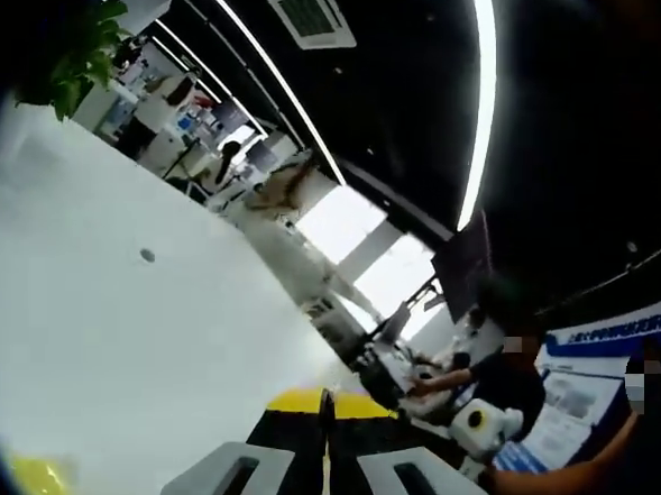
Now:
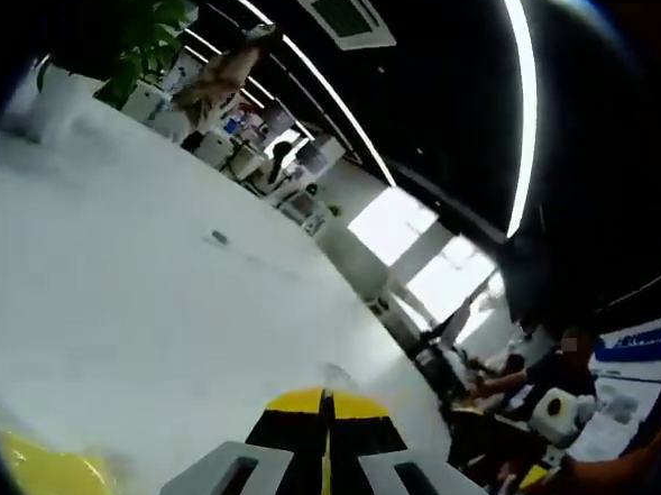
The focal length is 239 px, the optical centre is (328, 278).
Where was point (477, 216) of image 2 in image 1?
[425, 215]
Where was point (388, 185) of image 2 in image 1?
[338, 184]
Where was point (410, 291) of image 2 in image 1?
[356, 288]
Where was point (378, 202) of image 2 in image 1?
[327, 200]
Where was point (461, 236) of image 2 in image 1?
[409, 234]
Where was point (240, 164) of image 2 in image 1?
[193, 160]
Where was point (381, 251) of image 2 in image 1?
[328, 250]
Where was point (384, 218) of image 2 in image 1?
[332, 216]
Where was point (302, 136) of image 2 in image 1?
[256, 133]
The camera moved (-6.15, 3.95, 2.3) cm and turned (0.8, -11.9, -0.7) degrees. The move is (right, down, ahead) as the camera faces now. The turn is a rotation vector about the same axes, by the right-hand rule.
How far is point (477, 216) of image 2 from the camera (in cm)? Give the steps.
In image 1: (425, 215)
Lens distortion: too large to triangulate
Estimated depth ≈ 352.5 cm
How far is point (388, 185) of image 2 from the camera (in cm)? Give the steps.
In image 1: (338, 184)
Lens distortion: too large to triangulate
Estimated depth ≈ 557.6 cm
